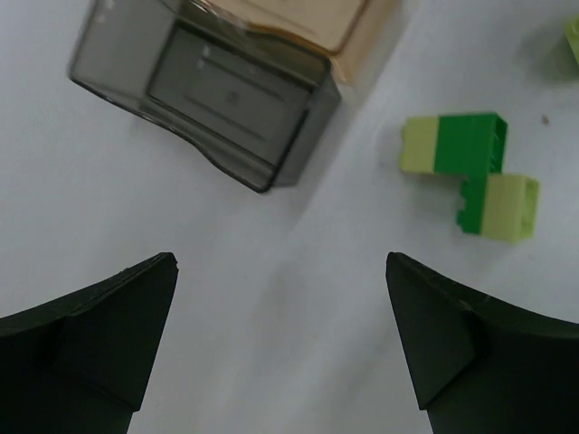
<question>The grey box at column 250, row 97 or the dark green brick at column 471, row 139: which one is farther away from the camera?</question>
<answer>The grey box, I'd say.</answer>
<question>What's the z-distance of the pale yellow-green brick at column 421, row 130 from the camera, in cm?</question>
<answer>Around 20.2 centimetres.</answer>
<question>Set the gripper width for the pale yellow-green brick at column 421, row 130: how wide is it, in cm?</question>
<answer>Maybe 1.8 centimetres.</answer>
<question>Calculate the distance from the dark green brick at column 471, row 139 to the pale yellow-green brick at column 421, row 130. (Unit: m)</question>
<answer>roughly 0.028 metres</answer>
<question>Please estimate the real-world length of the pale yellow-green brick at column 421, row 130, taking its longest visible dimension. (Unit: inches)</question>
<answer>I'd put the pale yellow-green brick at column 421, row 130 at 1.2 inches.</answer>
